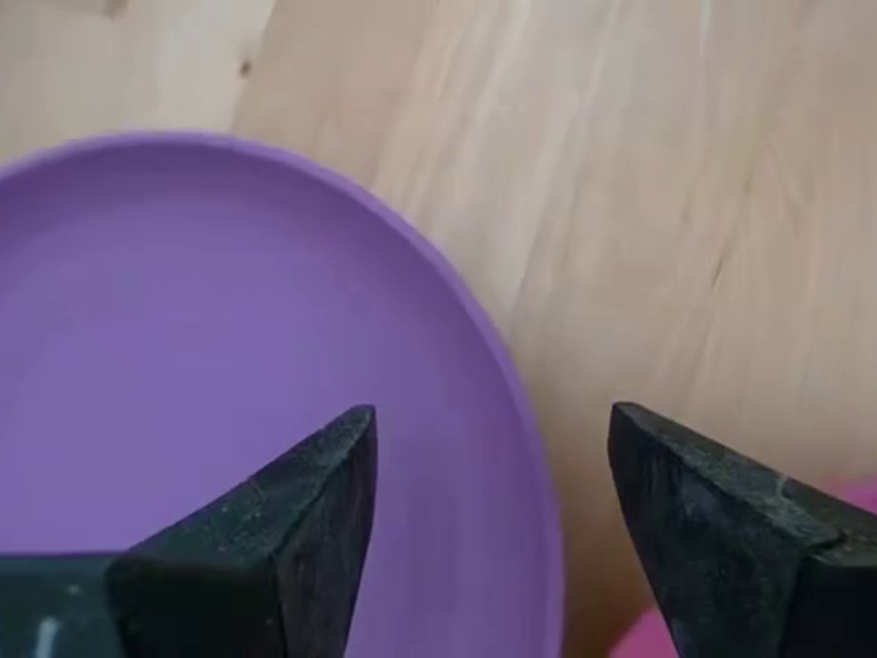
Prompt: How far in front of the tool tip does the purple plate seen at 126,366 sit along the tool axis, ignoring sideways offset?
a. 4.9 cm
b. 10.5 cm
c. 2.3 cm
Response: a

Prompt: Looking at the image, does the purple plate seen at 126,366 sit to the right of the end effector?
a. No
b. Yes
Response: a

